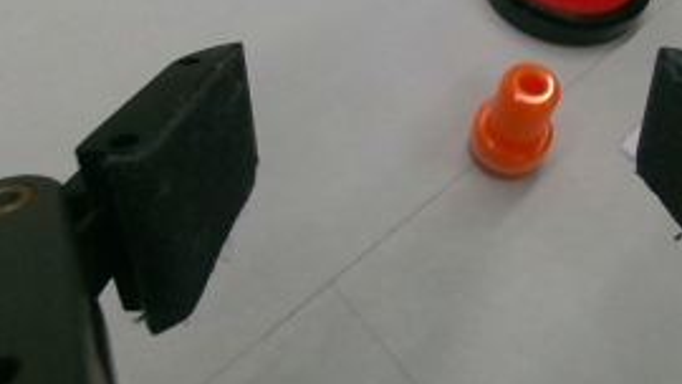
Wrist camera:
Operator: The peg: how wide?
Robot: 2.4cm
